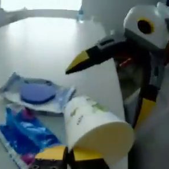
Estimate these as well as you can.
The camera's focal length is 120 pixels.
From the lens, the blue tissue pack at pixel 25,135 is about 7.5 in away.
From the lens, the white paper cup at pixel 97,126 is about 3.6 in away.
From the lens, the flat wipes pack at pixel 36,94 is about 12.4 in away.
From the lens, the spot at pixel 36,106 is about 11.0 in away.
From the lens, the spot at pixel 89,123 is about 3.9 in away.
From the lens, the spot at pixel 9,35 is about 31.1 in away.
